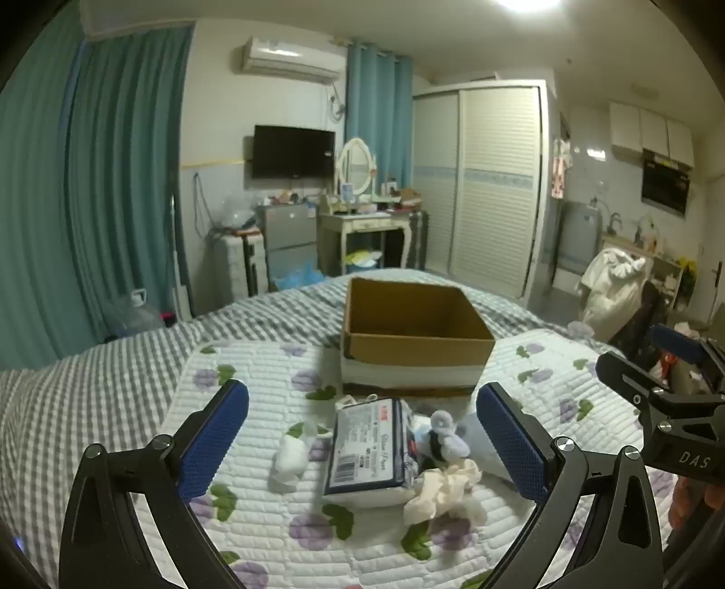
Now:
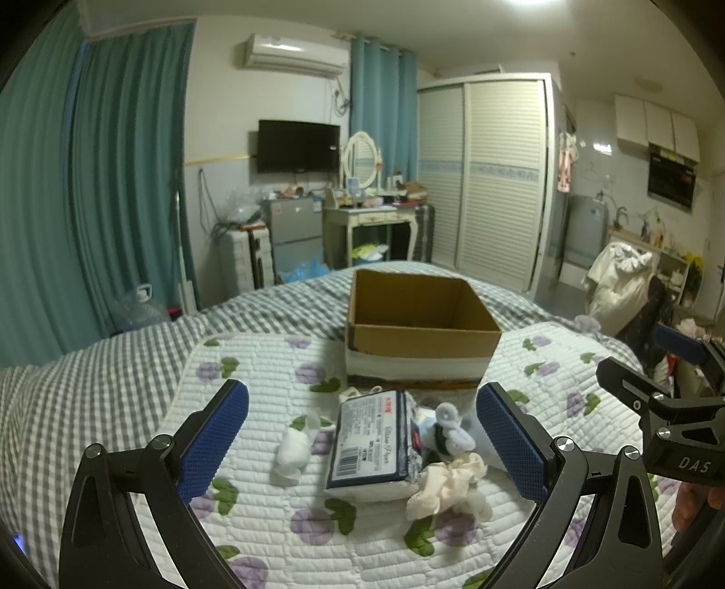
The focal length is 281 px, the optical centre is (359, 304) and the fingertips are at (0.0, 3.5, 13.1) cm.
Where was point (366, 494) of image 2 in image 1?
[364, 500]
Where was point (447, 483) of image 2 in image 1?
[443, 489]
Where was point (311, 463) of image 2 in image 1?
[309, 470]
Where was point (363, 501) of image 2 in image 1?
[360, 507]
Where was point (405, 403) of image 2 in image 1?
[401, 411]
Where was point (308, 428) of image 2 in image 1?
[305, 435]
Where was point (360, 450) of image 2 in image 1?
[357, 457]
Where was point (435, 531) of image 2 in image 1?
[432, 535]
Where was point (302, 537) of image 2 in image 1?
[301, 542]
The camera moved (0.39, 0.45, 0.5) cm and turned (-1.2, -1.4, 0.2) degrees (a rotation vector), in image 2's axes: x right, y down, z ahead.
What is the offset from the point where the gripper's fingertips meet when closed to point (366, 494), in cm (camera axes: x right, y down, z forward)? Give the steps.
In image 1: (364, 500)
Lens distortion: too large to triangulate
Depth by eye ≈ 22.0 cm
Right of the camera ≈ 0.7 cm
Down from the camera ≈ 17.8 cm
From the fingertips = (right, down, depth) − fingertips = (0.7, 17.8, 22.0) − (0.0, 3.5, 13.1) = (0.7, 14.3, 8.9) cm
Is that point where the fingertips would close? no
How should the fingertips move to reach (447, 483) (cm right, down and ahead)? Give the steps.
In image 1: (443, 489)
Lens distortion: too large to triangulate
Depth by eye ≈ 21.1 cm
Right of the camera ≈ 8.1 cm
Down from the camera ≈ 16.5 cm
From the fingertips = (right, down, depth) − fingertips = (8.1, 16.5, 21.1) − (0.0, 3.5, 13.1) = (8.1, 13.0, 8.0) cm
Is that point where the fingertips would close? no
